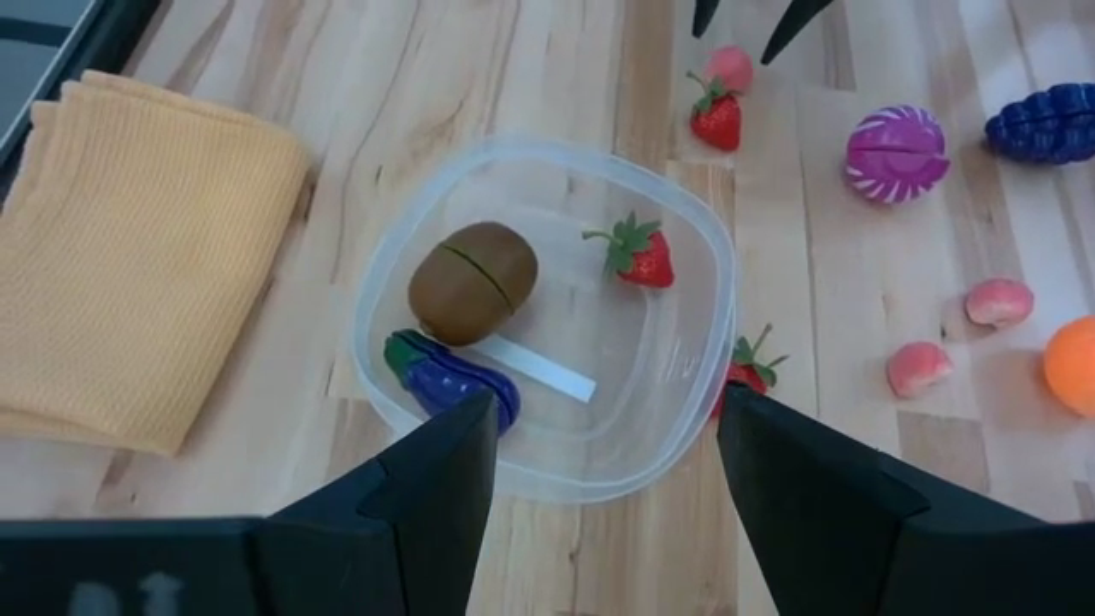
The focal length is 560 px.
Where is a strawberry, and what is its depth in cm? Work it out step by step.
Pixel: (644, 257)
Edges: (619, 223), (644, 285)
Size in the image = sqrt((644 - 619)^2 + (285 - 223)^2) = 67 px
Actual size ≈ 3.7 cm
Depth = focal length * actual size / size in the image = 560 * 3.7 / 67 = 30.9 cm
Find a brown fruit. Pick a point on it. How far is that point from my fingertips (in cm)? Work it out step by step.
Where the fingertips would meet: pixel (604, 410), depth ≈ 11.0 cm
Brown fruit: pixel (473, 283), depth ≈ 25.7 cm
Ahead = object depth - fingertip depth = 25.7 - 11.0 = 14.7 cm
Right of the fingertips ≈ -4.7 cm
Down from the fingertips ≈ -3.3 cm
Straight-line distance = sqrt(ahead^2 + right^2 + down^2) = sqrt(14.7^2 + (-4.7)^2 + (-3.3)^2) = 15.8 cm
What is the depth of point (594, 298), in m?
0.309
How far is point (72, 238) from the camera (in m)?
0.277
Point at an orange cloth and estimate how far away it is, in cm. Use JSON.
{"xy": [129, 257], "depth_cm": 27.8}
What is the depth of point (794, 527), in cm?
7.7
